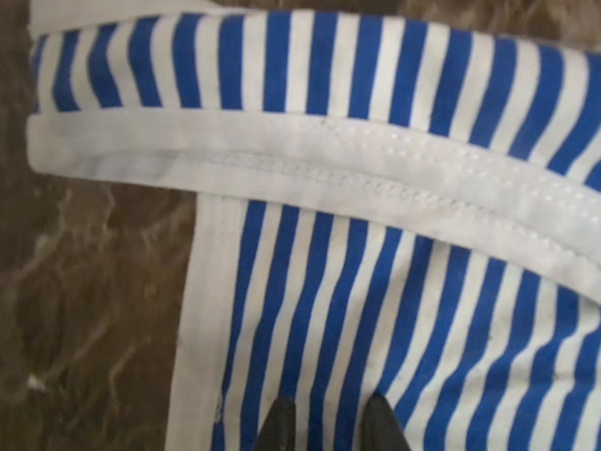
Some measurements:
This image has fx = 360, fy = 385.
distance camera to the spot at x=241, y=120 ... 9.2 centimetres
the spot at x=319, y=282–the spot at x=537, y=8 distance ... 8.5 centimetres
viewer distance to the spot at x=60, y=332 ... 11.1 centimetres
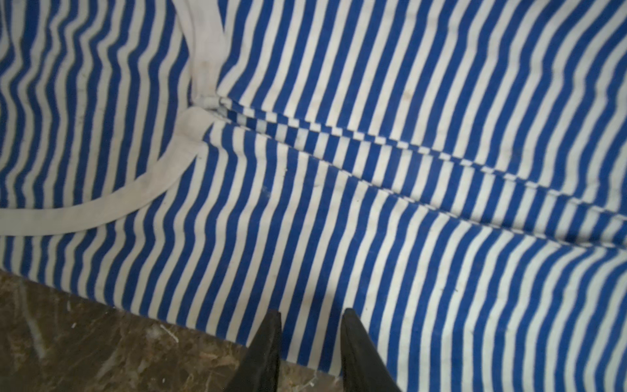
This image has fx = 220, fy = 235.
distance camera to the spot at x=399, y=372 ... 10.6 centimetres
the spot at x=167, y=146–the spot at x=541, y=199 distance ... 17.3 centimetres
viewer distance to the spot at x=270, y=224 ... 10.5 centimetres
